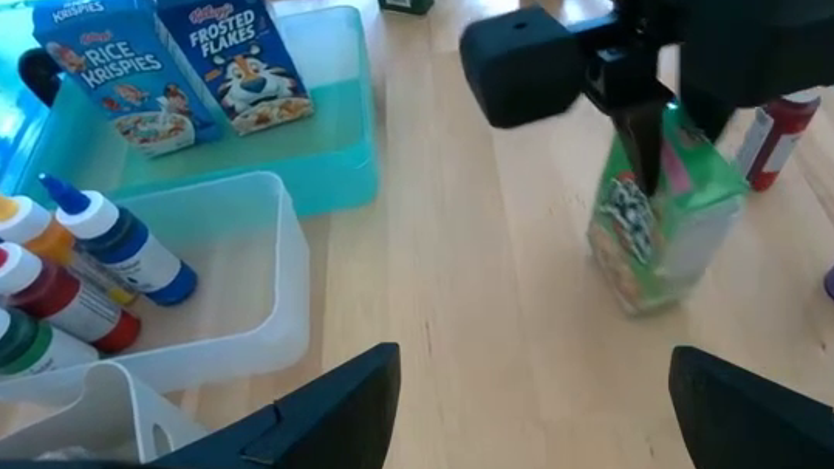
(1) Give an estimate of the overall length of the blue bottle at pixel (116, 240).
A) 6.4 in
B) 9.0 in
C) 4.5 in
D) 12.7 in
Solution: C
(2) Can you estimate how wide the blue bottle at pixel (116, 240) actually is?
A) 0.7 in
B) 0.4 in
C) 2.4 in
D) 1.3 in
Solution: D
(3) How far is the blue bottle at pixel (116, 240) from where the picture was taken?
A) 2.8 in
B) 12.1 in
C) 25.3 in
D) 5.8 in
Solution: B
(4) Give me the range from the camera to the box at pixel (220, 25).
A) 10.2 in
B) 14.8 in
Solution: B
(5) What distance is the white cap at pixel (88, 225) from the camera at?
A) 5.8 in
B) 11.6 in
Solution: B
